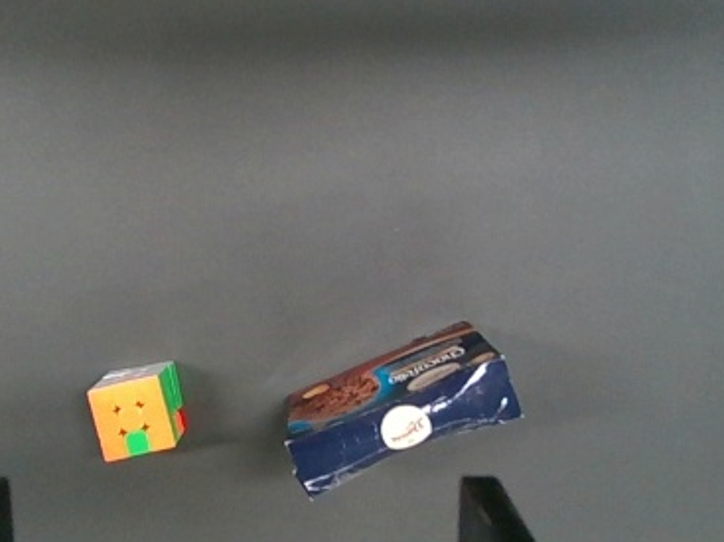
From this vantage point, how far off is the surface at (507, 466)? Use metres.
0.666
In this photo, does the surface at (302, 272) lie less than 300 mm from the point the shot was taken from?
No.
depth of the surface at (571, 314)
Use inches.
25.6
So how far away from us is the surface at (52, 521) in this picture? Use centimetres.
63.5
